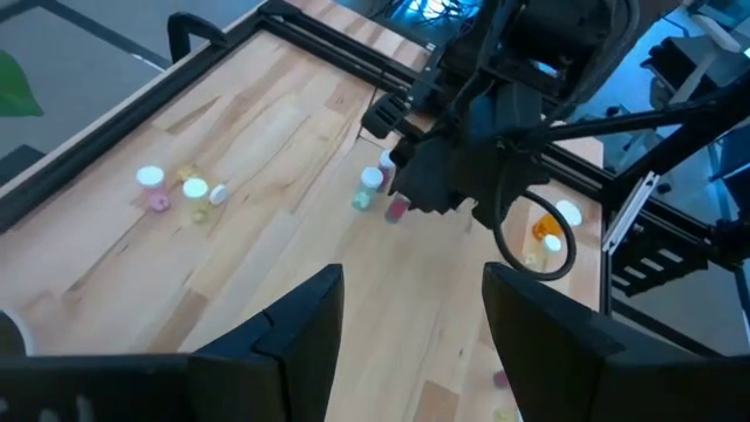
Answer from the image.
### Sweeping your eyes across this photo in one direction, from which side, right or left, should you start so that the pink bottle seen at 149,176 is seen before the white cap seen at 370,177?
left

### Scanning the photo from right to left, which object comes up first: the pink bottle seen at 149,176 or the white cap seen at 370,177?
the white cap

